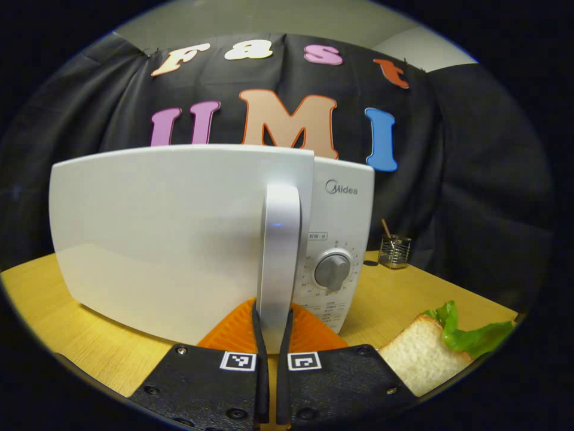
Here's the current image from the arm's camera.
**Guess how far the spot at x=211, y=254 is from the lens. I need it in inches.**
5.5

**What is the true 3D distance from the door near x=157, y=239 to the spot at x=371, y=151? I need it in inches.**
27.6

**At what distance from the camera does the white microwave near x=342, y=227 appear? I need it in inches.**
6.5

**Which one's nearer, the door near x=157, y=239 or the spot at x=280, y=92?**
door near x=157, y=239

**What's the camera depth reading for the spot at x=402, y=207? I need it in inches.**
26.2

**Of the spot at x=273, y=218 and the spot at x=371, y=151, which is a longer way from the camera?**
spot at x=371, y=151

